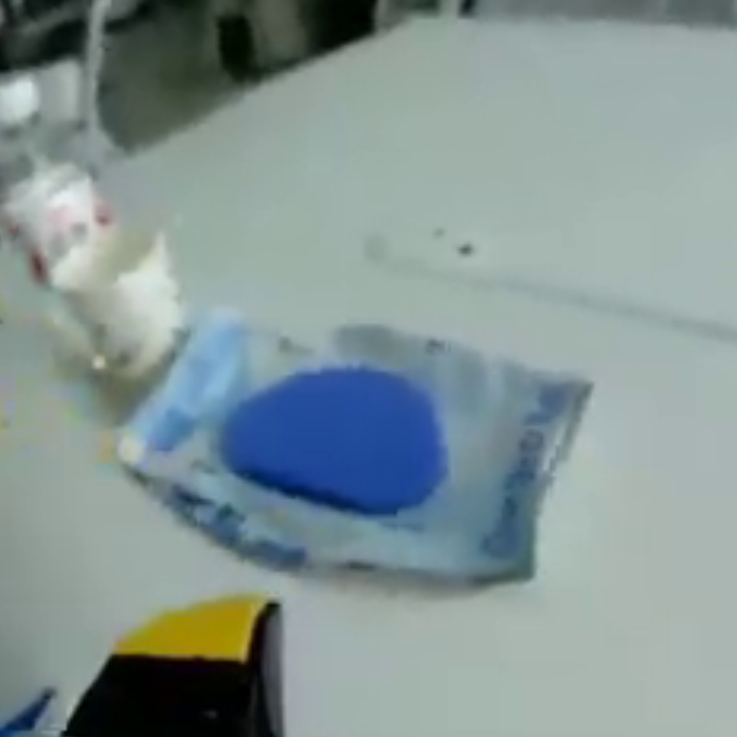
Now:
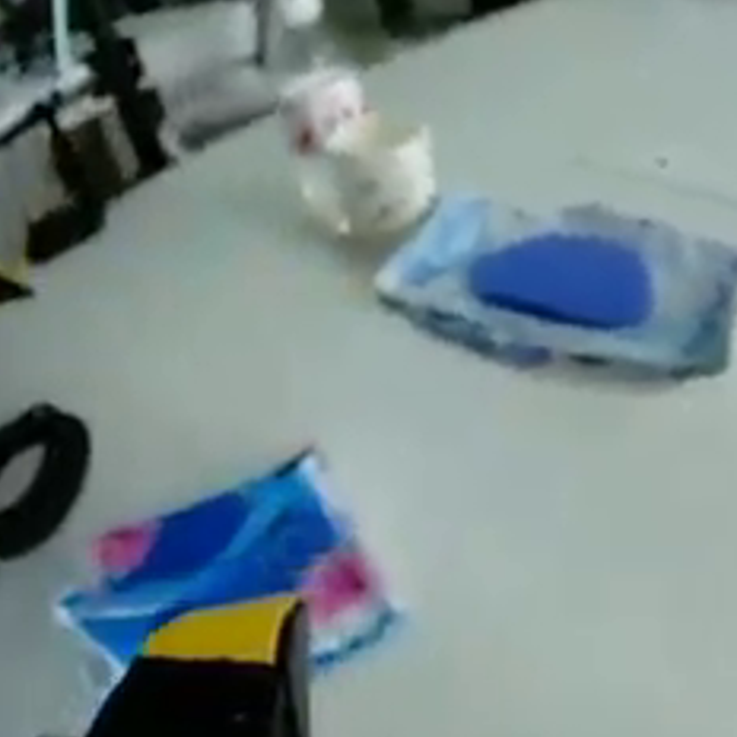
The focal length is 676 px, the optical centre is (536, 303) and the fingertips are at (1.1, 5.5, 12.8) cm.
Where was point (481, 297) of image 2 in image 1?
[233, 468]
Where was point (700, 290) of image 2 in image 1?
[504, 444]
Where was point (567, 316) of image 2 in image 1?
[333, 497]
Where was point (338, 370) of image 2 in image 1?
[85, 570]
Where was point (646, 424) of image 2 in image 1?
[439, 640]
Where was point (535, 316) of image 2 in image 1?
[295, 497]
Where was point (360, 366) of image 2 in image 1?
[106, 566]
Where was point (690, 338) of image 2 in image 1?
[492, 523]
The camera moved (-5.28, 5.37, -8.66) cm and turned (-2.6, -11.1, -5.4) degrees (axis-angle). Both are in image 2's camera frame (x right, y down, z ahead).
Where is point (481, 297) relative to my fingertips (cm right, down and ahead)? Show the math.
Same point in image 1: (233, 468)
Lens distortion: too large to triangulate
Estimated depth: about 38.0 cm
Right of the camera = (x - centre x) * depth / focal length = (481 - 536) * 38.0 / 676 = -3.1 cm
Down from the camera = (y - centre y) * depth / focal length = (297 - 303) * 38.0 / 676 = -0.3 cm
From the fingertips = (right, down, depth) - fingertips = (-3.1, -0.3, 38.0) - (1.1, 5.5, 12.8) = (-4.2, -5.8, 25.2) cm
Between the fingers? no
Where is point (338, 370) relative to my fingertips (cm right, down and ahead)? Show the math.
Same point in image 1: (85, 570)
Lens distortion: too large to triangulate
Estimated depth: about 36.0 cm
Right of the camera: about -11.0 cm
Down from the camera: about 3.7 cm
From the fingertips = (right, down, depth) - fingertips = (-11.0, 3.7, 36.0) - (1.1, 5.5, 12.8) = (-12.1, -1.8, 23.2) cm
Between the fingers? no
